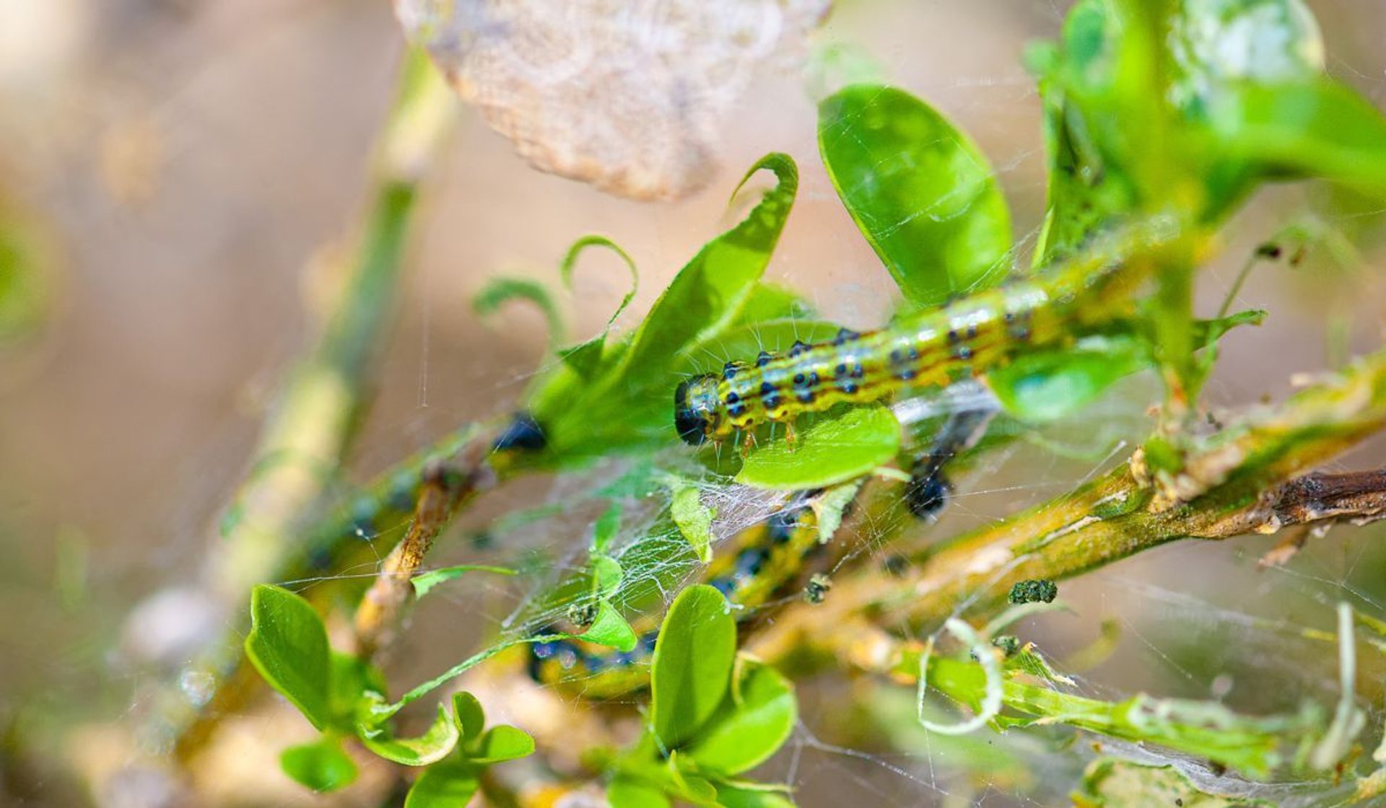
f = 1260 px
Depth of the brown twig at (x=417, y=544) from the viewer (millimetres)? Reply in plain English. From where the picture was taken, the brown twig at (x=417, y=544) is about 75 mm away.
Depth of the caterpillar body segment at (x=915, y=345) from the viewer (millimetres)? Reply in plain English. From where the picture was taken, the caterpillar body segment at (x=915, y=345) is about 71 mm away.
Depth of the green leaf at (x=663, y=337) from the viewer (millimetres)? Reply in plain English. From where the picture was taken, the green leaf at (x=663, y=337) is about 74 mm away.
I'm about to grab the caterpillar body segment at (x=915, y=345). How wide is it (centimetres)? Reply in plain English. The caterpillar body segment at (x=915, y=345) is approximately 0.4 cm in width.
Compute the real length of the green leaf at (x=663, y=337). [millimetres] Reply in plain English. Judging from the image, the green leaf at (x=663, y=337) is about 22 mm long.
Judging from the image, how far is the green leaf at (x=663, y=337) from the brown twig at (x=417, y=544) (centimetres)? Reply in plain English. The actual distance between the green leaf at (x=663, y=337) and the brown twig at (x=417, y=544) is close to 1.9 cm.
